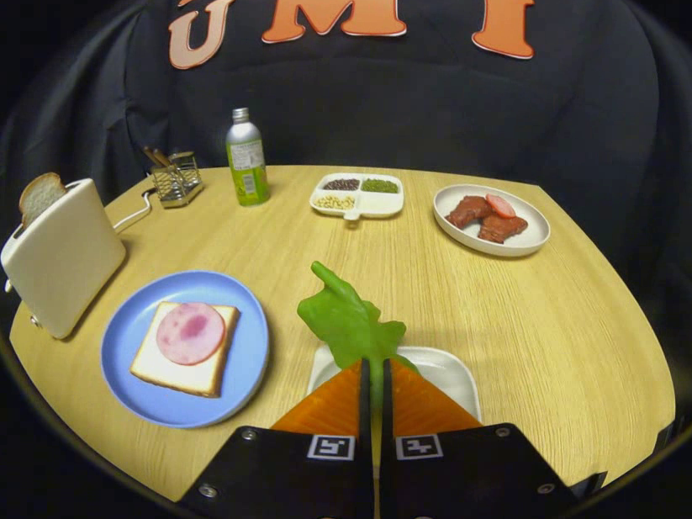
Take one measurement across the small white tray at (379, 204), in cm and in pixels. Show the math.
True size ≈ 16.5 cm
Edges: (310, 196), (404, 196)
Apparent size = 404 - 310 = 94 px
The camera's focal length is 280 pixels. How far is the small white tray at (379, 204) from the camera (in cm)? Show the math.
Distance = focal length * true size / apparent size = 280 * 16.5 / 94 = 49.1 cm
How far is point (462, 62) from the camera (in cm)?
47.1
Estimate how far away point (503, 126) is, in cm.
57.1
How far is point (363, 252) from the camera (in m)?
0.366
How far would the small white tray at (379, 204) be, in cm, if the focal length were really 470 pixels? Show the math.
Distance = focal length * true size / apparent size = 470 * 16.5 / 94 = 82.5 cm
